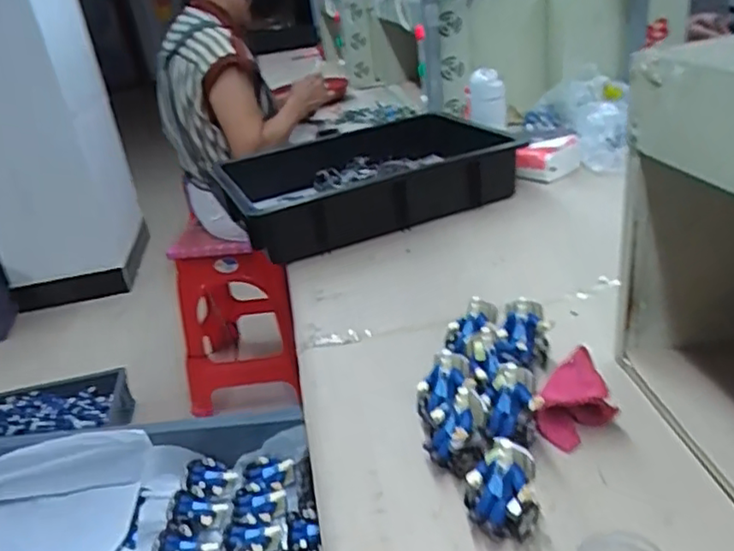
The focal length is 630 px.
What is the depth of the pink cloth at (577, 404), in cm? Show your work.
Edge pixels: (537, 430), (603, 378)
Physical size ≈ 6.9 cm
Size in the image = sqrt((603 - 537)^2 + (430 - 378)^2) = 84 px
Depth = focal length * physical size / size in the image = 630 * 6.9 / 84 = 51.8 cm
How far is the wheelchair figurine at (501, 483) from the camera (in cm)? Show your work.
Edge pixels: (501, 437), (501, 538)
Physical size ≈ 7.0 cm
Size in the image = 538 - 437 = 101 px
Depth = focal length * physical size / size in the image = 630 * 7.0 / 101 = 43.7 cm
